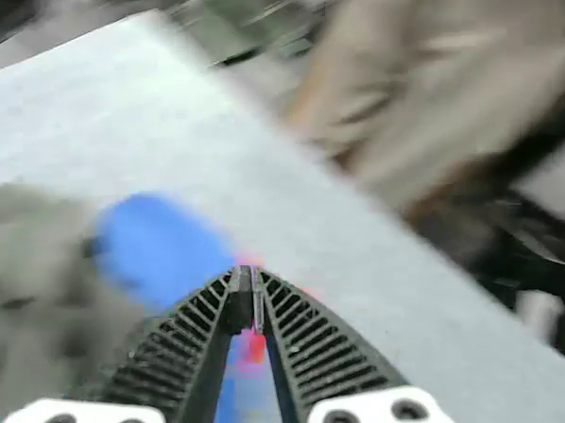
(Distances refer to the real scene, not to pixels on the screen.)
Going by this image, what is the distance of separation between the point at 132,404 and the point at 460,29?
72.8 cm

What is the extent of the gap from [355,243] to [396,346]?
0.364 feet

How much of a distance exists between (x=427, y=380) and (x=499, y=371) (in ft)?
0.263

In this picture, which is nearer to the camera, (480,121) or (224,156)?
(224,156)

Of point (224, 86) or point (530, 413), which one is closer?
point (530, 413)

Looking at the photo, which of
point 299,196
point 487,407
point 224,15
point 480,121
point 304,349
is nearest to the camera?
point 304,349

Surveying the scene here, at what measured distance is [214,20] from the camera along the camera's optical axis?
1.663 meters

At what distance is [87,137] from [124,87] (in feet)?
0.291

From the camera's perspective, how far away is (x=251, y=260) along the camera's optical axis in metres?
0.421

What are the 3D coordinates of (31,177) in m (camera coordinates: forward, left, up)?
(0.415, 0.246, 0.034)

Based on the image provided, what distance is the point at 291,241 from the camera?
1.459 feet

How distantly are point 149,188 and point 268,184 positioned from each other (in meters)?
0.128

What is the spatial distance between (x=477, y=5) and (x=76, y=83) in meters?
0.562

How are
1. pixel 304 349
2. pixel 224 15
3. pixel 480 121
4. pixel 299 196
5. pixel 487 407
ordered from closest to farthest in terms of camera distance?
pixel 304 349
pixel 487 407
pixel 299 196
pixel 480 121
pixel 224 15

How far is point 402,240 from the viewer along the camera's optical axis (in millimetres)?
481

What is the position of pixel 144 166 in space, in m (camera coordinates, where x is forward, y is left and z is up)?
(0.452, 0.147, 0.048)

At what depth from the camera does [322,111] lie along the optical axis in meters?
0.840

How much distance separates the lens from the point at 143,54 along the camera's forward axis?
54.7cm

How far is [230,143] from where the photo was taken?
498mm

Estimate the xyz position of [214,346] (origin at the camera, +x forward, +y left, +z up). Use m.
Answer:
(0.102, 0.016, -0.032)

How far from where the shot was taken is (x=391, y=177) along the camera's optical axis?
810 mm

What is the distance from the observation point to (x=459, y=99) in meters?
0.710
